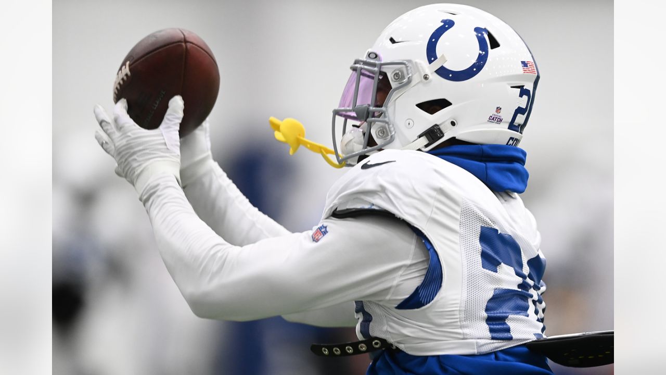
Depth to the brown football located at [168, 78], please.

Around 6.0 feet

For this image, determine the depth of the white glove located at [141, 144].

Around 5.8 feet

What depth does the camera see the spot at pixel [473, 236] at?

Around 4.9 feet

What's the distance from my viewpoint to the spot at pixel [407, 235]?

Around 4.8 feet

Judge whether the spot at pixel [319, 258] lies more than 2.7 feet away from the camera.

Yes

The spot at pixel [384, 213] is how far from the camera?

Around 4.8 feet

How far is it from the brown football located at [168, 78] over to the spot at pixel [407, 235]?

Around 2.0 feet

